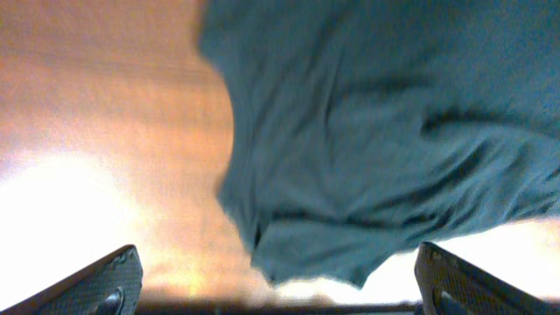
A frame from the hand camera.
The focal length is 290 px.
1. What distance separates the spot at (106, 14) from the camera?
0.299m
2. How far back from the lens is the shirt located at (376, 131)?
0.375m
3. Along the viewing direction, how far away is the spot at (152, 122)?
0.335m
